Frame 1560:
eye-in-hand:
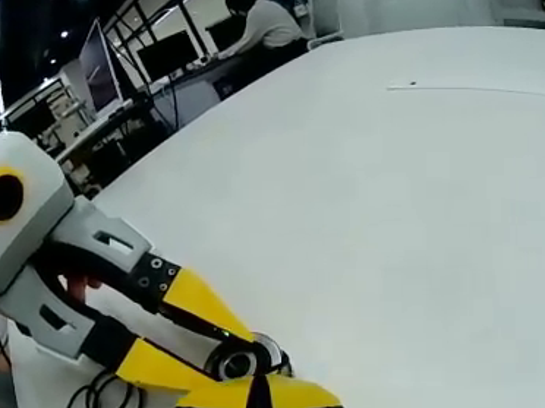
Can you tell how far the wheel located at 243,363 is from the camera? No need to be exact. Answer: 5 inches
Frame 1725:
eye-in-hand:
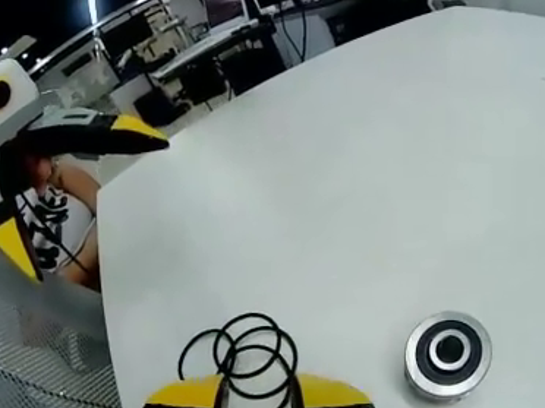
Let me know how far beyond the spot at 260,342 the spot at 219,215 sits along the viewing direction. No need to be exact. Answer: 5 inches
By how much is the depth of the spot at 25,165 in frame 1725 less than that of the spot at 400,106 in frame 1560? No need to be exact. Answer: 5 inches
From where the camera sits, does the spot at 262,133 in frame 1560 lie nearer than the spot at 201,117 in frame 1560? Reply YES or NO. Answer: YES
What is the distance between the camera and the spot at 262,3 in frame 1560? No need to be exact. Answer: 72 inches
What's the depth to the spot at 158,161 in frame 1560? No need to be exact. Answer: 21 inches
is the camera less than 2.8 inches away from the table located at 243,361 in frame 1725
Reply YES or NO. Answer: NO
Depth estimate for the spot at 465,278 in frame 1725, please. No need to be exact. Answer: 6 inches
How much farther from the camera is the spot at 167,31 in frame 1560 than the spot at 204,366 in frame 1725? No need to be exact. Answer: 148 inches
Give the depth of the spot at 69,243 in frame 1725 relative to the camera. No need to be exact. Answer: 23 inches
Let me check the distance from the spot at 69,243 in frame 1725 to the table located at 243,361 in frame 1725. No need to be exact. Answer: 23 inches
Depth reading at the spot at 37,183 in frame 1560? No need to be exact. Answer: 5 inches
